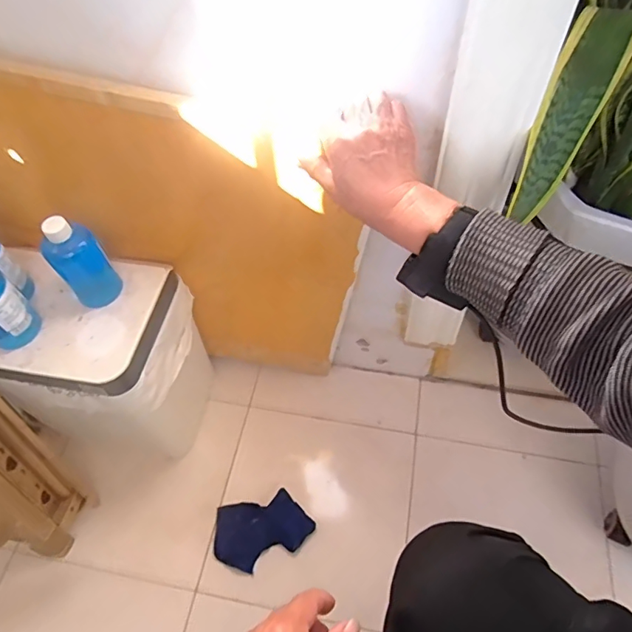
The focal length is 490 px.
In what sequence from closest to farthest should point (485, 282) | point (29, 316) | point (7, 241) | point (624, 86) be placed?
point (485, 282)
point (624, 86)
point (29, 316)
point (7, 241)

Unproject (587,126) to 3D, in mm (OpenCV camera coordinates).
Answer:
(254, -177, 461)

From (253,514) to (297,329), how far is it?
30.0cm

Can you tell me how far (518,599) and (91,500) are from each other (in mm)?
682

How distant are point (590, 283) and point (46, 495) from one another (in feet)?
2.54

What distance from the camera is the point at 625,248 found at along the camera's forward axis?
57.8 centimetres

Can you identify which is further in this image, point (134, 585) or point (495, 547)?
point (134, 585)

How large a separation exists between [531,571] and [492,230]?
273mm

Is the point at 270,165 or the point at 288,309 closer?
the point at 270,165

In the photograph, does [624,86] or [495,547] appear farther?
[624,86]

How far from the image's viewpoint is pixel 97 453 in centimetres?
81.9

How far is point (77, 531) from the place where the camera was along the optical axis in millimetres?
774

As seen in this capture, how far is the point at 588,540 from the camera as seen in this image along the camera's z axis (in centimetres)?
76.2

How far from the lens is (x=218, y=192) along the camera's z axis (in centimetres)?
58.2

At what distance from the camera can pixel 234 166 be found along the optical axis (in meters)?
0.54

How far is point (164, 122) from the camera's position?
0.50m

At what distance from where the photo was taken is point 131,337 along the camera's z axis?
1.940 feet

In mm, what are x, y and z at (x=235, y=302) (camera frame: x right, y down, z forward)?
(-129, -22, 783)

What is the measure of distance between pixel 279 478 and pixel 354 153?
575 mm

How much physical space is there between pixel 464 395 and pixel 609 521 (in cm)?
27.9

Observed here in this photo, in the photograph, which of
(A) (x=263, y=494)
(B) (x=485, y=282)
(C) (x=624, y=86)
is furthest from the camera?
(A) (x=263, y=494)

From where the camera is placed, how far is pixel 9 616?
2.339 feet

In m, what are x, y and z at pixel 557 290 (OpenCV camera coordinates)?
(0.178, -0.019, 0.362)
